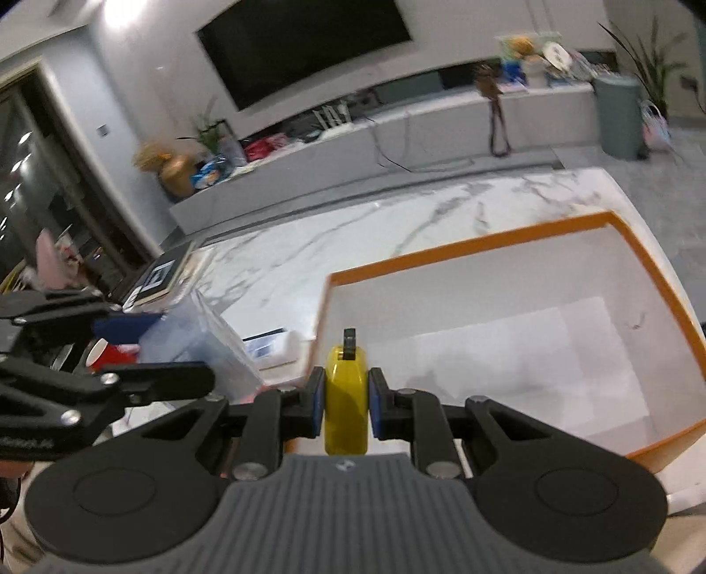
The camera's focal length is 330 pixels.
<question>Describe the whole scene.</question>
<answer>A black gripper holds a yellow object with a black top in front of an open box with a white interior and orange-brown edges. The box sits on a white table with grey veining. Behind it are a long, low ledge with assorted items, a large black screen on the wall and some plants.</answer>
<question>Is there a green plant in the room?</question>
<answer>Yes, there is a green plant in the room.</answer>
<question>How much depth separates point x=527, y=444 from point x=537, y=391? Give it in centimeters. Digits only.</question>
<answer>19.6</answer>
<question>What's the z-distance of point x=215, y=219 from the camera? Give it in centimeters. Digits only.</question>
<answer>237.9</answer>
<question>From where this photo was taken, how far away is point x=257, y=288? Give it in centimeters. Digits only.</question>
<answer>57.6</answer>
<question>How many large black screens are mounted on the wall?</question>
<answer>There is one large black screen on the wall.</answer>
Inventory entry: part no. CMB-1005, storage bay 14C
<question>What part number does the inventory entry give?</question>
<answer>CMB-1005</answer>
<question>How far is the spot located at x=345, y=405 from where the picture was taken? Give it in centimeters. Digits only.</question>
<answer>12.6</answer>
